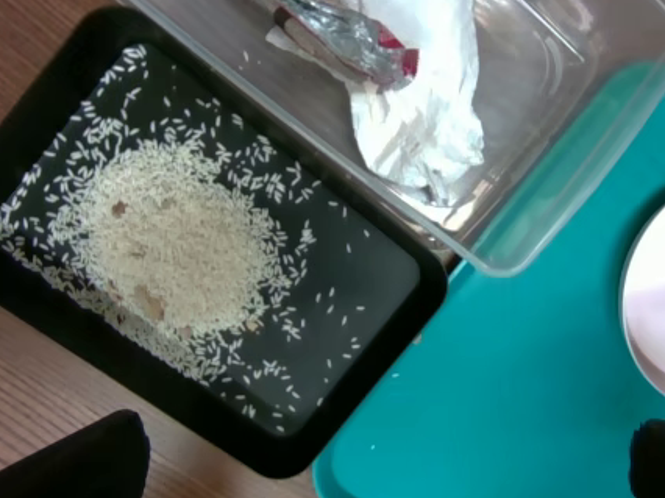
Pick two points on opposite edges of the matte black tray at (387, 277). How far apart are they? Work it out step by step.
Actual size ≈ 29.7 cm
Opposite edges: (9, 114), (364, 394)
Size in the image = √((364 - 9)² + (394 - 114)²) = 452 px
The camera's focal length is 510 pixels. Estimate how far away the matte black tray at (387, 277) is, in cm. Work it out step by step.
Depth = focal length · actual size / size in the image = 510 · 29.7 / 452 = 33.5 cm
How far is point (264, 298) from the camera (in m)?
0.355
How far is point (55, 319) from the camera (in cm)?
33.6
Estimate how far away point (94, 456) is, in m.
0.078
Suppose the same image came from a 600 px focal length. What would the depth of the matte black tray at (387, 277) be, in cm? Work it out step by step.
Depth = focal length · actual size / size in the image = 600 · 29.7 / 452 = 39.4 cm
